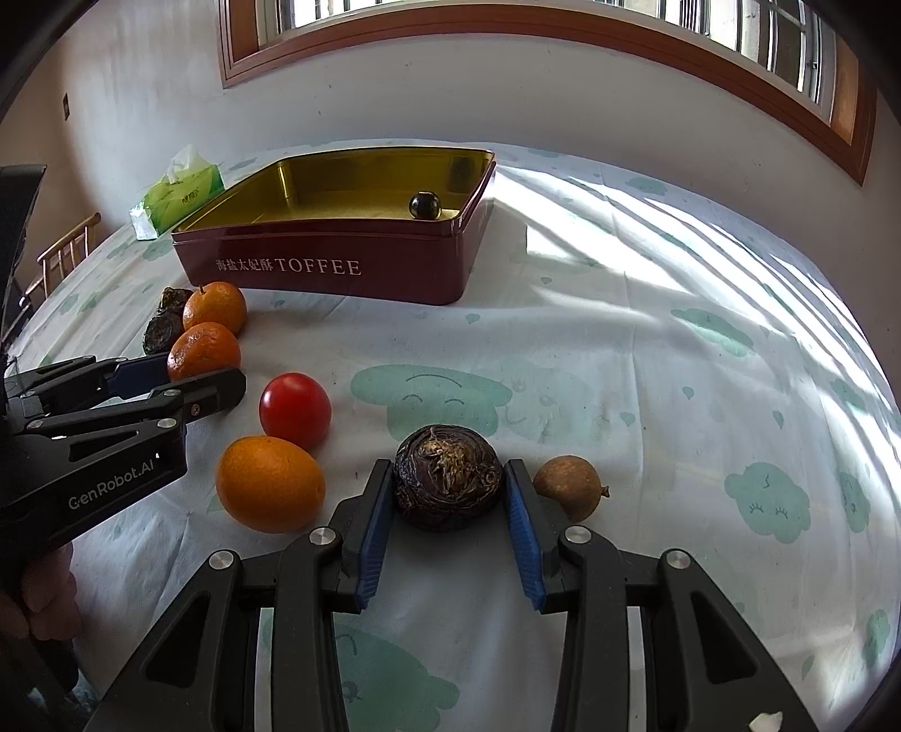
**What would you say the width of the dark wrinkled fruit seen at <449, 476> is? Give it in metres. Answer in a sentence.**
To fit around the dark wrinkled fruit seen at <449, 476>, the fingers should spread 0.035 metres.

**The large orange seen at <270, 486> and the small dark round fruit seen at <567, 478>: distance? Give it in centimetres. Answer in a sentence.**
The small dark round fruit seen at <567, 478> lies at a distance from the large orange seen at <270, 486> of about 9.6 centimetres.

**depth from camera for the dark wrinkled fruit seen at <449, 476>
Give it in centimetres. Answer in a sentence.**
Along the camera's viewing axis, the dark wrinkled fruit seen at <449, 476> is 10.3 centimetres out.

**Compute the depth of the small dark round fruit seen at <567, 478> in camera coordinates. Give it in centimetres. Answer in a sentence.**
The depth of the small dark round fruit seen at <567, 478> is 10.5 centimetres.

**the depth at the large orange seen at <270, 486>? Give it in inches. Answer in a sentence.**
Along the camera's viewing axis, the large orange seen at <270, 486> is 3.8 inches out.

